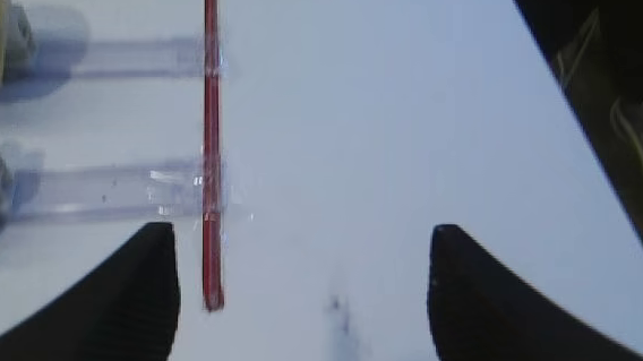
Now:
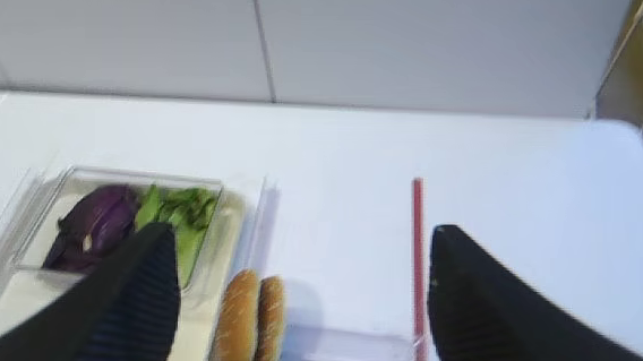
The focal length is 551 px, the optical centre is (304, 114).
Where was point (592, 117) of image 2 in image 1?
out of view
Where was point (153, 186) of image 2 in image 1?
out of view
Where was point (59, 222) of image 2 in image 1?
out of view
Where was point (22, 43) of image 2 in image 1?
out of view
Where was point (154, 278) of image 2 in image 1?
on the gripper
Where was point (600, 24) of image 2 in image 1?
out of view
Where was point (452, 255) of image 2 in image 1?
on the gripper
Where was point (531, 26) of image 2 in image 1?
out of view
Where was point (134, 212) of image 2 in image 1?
out of view
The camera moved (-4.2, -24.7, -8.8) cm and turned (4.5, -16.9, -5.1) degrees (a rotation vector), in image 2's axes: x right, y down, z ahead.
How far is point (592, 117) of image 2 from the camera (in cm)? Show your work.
In image 1: out of view, so can't triangulate
Depth by eye ≈ 70.2 cm
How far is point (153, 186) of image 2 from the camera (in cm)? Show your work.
In image 1: out of view, so can't triangulate
Depth by eye ≈ 63.0 cm
